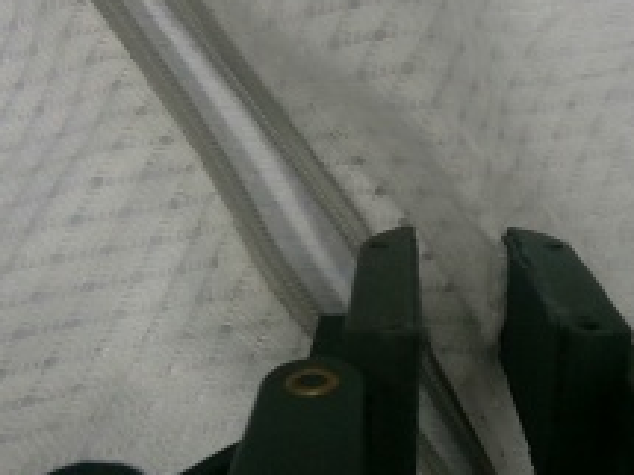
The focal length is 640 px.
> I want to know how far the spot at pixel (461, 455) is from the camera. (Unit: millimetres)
97
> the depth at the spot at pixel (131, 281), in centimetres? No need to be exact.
11
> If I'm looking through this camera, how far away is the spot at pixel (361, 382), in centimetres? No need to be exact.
7
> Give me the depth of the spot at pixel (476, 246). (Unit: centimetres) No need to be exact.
11
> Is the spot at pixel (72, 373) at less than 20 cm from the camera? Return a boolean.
true
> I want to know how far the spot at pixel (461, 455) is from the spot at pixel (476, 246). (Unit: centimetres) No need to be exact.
3
